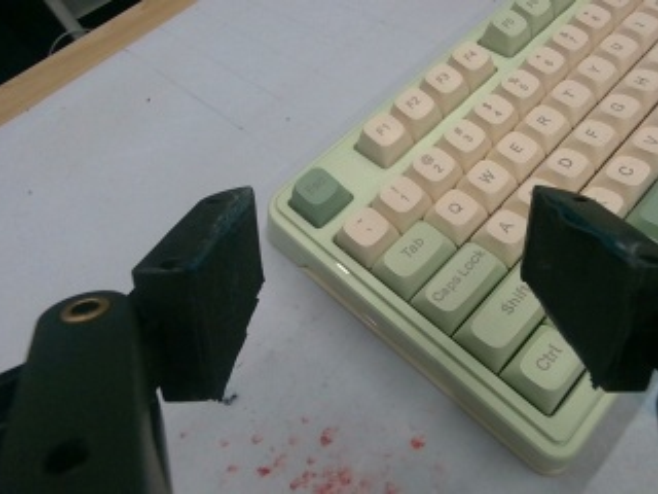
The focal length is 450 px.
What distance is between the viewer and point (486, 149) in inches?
6.84

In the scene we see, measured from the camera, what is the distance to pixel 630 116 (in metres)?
0.17

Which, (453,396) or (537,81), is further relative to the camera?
(537,81)

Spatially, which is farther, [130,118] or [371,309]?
[130,118]

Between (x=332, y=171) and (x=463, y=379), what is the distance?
98 mm

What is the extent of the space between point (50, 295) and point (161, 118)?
123 millimetres

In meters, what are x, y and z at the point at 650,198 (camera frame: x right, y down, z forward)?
(0.113, -0.017, 0.146)

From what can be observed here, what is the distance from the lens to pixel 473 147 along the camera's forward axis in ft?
0.56

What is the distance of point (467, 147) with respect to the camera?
6.76 inches

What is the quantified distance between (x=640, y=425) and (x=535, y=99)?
0.424ft

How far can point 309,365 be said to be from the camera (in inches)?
6.92

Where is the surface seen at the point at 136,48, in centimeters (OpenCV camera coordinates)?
(-14.0, -14.6, 34.0)

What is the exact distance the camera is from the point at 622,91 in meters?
0.18

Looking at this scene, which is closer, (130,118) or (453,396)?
(453,396)

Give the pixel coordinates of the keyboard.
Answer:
[508,155]

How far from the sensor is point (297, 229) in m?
0.18

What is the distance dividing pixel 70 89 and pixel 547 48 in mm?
311

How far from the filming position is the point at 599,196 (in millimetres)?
150
